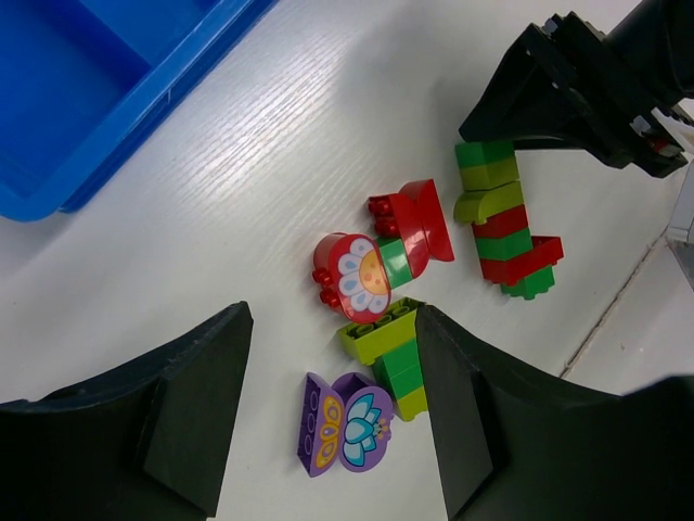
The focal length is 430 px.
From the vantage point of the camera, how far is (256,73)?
0.918 feet

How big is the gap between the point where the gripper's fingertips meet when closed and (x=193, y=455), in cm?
6.5

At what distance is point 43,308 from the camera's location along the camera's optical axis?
0.244 metres

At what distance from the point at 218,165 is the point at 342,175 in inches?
3.41

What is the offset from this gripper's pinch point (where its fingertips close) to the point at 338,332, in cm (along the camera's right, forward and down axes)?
(-0.2, 16.7, 3.5)

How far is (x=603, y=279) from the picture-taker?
0.430 meters

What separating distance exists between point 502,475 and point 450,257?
0.835ft

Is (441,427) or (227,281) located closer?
(441,427)

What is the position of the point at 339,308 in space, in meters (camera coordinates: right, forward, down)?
(-0.008, 0.288, 0.032)

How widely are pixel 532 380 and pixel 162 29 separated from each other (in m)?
0.279

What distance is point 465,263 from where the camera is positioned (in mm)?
359

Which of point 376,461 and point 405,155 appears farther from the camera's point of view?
point 405,155

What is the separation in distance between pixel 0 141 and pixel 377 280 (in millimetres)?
232

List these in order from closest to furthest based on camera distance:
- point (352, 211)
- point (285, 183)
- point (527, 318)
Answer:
point (285, 183) < point (352, 211) < point (527, 318)

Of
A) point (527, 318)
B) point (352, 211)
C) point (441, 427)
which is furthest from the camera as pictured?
point (527, 318)

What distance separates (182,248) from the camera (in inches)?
10.67

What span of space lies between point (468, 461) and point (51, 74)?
282mm

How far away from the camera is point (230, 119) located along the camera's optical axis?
0.906ft

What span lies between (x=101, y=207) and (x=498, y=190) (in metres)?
0.276

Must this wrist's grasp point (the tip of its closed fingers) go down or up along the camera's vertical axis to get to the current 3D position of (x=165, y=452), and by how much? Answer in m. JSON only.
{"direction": "down", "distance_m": 0.019}

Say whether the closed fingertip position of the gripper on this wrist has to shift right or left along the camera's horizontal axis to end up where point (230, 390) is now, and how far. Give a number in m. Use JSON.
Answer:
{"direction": "left", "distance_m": 0.030}

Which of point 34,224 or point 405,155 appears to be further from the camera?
point 405,155

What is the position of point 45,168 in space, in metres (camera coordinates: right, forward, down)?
(-0.172, 0.237, -0.052)

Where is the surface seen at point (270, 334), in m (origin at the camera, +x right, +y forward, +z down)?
(-0.057, 0.299, 0.052)

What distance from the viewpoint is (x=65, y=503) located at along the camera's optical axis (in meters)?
0.059

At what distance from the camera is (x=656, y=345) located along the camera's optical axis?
46.7 centimetres

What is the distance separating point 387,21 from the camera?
0.313 meters
